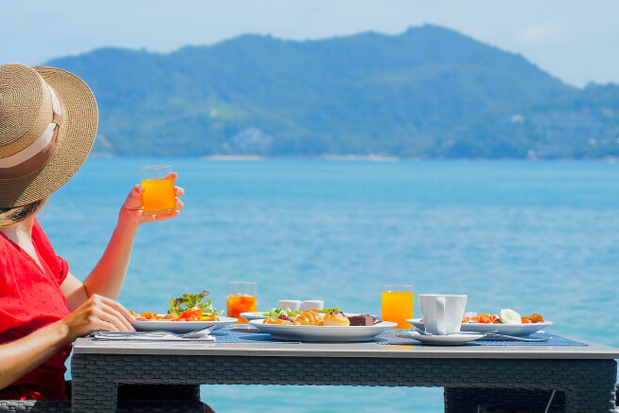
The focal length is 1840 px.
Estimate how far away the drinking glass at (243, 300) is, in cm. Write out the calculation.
Endpoints: (240, 281), (240, 320)
Physical size ≈ 8.7 cm
Apparent size = 320 - 281 = 39 px
Depth = focal length * physical size / apparent size = 1840 * 8.7 / 39 = 410.5 cm
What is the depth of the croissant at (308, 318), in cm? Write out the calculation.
Endpoints: (295, 317), (323, 318)
Physical size ≈ 5.3 cm
Apparent size = sqrt((323 - 295)^2 + (318 - 317)^2) = 28 px
Depth = focal length * physical size / apparent size = 1840 * 5.3 / 28 = 348.3 cm
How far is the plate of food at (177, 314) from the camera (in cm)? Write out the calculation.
Endpoints: (136, 330), (234, 318)
Physical size ≈ 19.5 cm
Apparent size = sqrt((234 - 136)^2 + (330 - 318)^2) = 99 px
Depth = focal length * physical size / apparent size = 1840 * 19.5 / 99 = 362.4 cm
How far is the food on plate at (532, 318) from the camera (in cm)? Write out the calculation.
Endpoints: (520, 318), (544, 318)
Physical size ≈ 4.8 cm
Apparent size = 544 - 520 = 24 px
Depth = focal length * physical size / apparent size = 1840 * 4.8 / 24 = 368.0 cm
